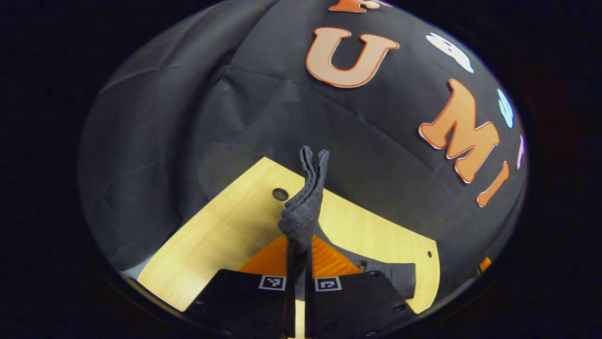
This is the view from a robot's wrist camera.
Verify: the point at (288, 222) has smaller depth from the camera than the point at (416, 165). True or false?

True.

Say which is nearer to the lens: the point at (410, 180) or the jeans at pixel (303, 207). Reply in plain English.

Of the two, the point at (410, 180) and the jeans at pixel (303, 207), the one nearest the camera is the jeans at pixel (303, 207).

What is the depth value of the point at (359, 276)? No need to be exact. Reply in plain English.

The estimated depth of the point at (359, 276) from the camera is 6cm.

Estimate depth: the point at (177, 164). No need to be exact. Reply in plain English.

Seen from the camera, the point at (177, 164) lies at a depth of 44cm.

